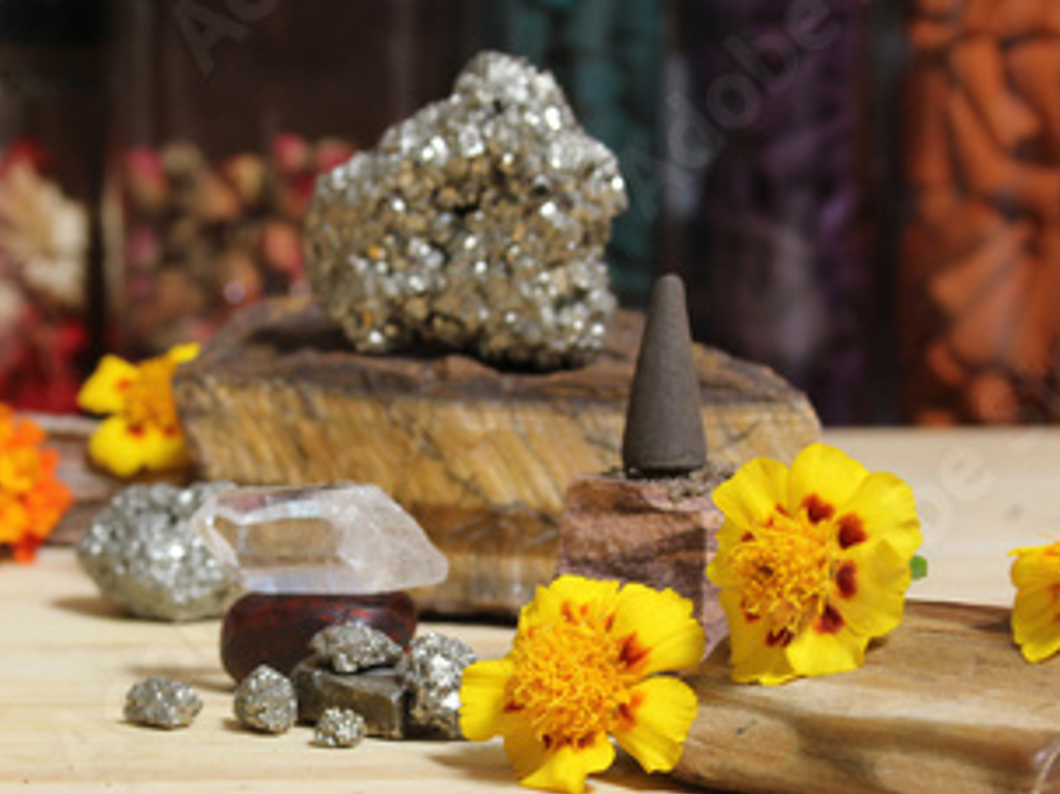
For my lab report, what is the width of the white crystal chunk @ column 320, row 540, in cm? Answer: roughly 1.6cm
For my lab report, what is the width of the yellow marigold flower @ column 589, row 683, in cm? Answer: roughly 3.6cm
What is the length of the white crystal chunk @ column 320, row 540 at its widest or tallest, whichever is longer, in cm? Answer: roughly 4.1cm
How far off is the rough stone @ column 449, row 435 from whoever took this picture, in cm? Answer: roughly 57.3cm
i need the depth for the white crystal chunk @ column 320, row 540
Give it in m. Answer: roughly 0.516m
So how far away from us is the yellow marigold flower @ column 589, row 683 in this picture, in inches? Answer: roughly 17.7in
